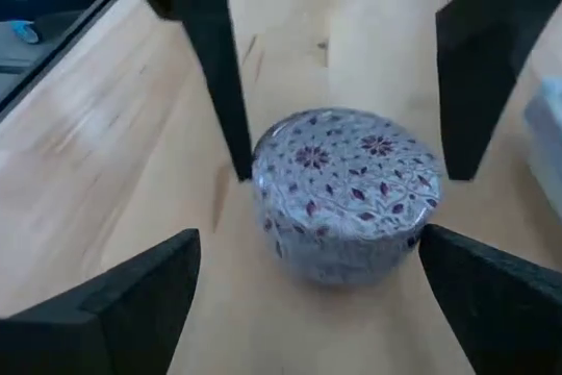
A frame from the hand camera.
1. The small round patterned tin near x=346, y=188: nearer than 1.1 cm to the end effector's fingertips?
Nope.
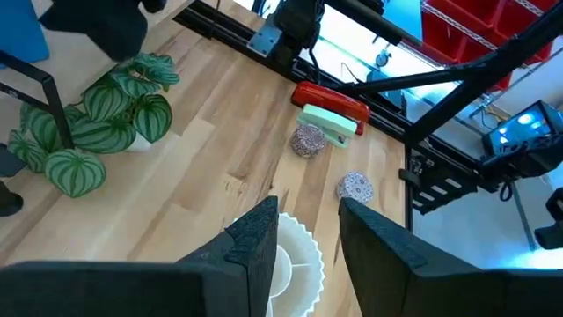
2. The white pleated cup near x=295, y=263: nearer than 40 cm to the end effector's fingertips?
Yep.
